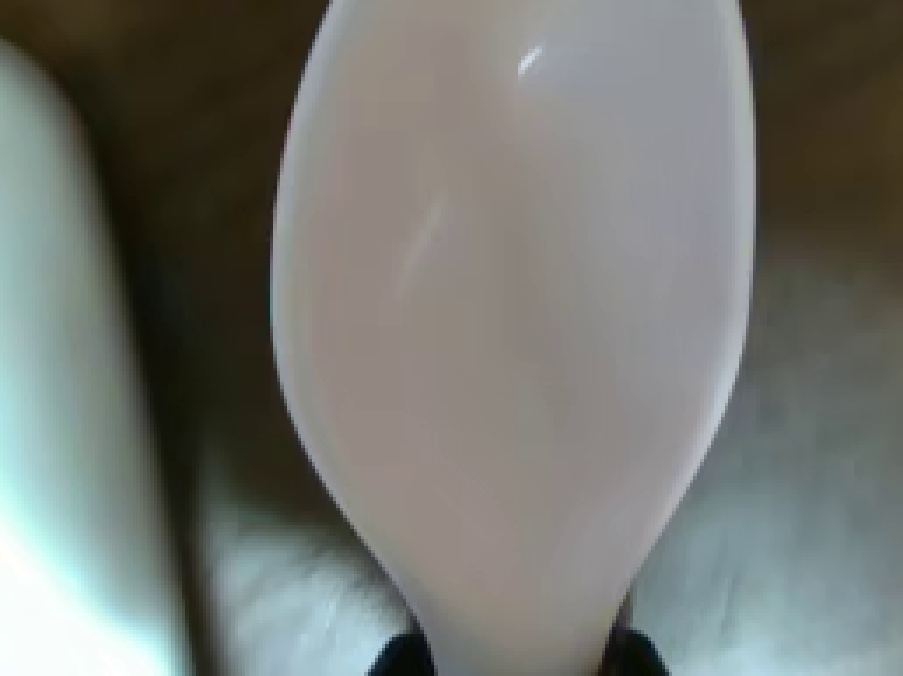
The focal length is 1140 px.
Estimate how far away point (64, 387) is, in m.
0.09
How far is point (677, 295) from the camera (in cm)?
8.2
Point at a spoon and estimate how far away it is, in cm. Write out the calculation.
Pixel: (512, 183)
Endpoints: (276, 360), (730, 387)
Apparent span = √((730 − 276)² + (387 − 360)²) = 455 px
Real span ≈ 3.4 cm
Depth = focal length × real span / apparent span = 1140 × 3.4 / 455 = 8.5 cm
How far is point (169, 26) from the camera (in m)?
0.08
